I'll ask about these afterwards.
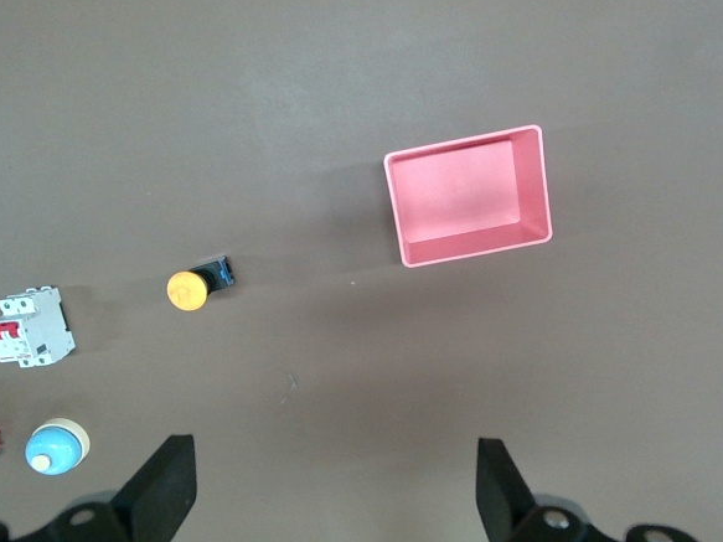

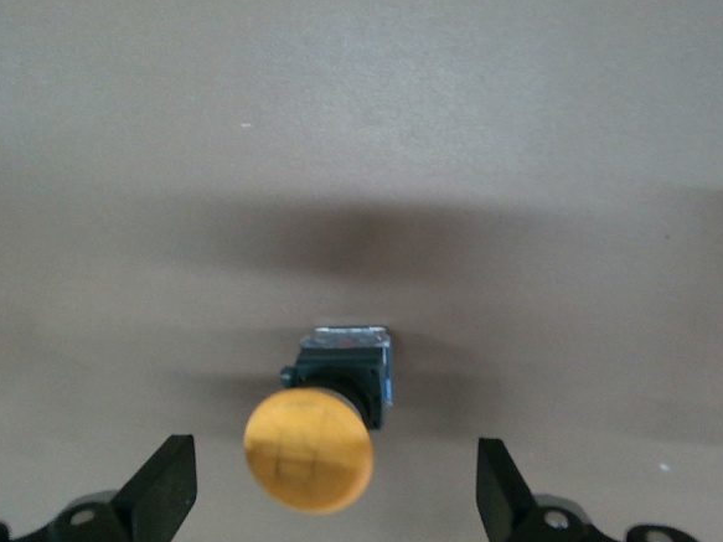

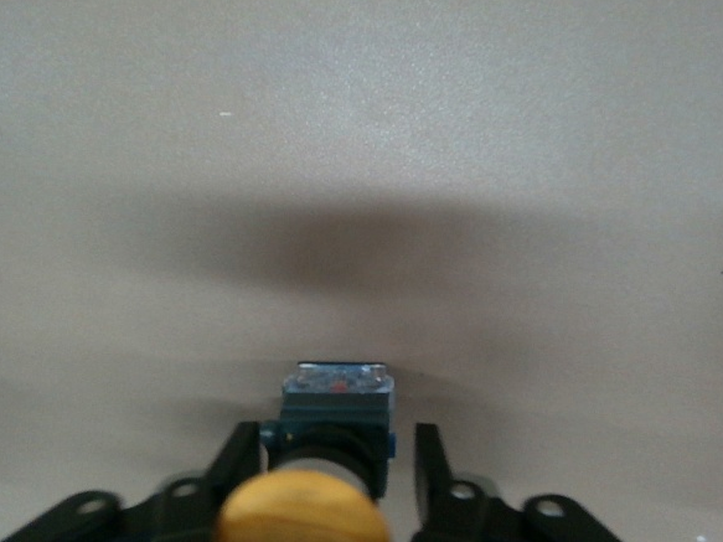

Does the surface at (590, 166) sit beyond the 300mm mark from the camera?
No.

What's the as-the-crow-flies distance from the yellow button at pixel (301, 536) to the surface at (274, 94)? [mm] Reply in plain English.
It's about 129mm.

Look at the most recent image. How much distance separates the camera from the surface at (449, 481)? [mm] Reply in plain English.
The surface at (449, 481) sits about 119mm away.

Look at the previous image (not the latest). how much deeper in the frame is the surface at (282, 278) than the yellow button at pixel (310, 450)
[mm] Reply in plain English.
By about 73mm.

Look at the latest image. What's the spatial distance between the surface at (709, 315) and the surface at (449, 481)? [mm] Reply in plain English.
Best guess: 117mm.

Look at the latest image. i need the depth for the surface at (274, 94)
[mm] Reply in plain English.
159mm.

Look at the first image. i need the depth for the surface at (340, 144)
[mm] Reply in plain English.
500mm or so.

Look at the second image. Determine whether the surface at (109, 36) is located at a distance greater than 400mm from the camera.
No.

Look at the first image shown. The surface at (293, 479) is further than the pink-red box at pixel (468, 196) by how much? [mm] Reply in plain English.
Something like 92mm.

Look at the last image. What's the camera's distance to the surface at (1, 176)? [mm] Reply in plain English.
Around 170mm.

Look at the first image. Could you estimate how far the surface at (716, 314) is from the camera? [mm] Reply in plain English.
Roughly 539mm from the viewpoint.

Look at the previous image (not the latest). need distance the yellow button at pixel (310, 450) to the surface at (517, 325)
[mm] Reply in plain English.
They're about 111mm apart.

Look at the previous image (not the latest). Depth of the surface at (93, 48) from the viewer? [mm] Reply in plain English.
195mm, roughly.

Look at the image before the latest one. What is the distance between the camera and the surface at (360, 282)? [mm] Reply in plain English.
Roughly 207mm.

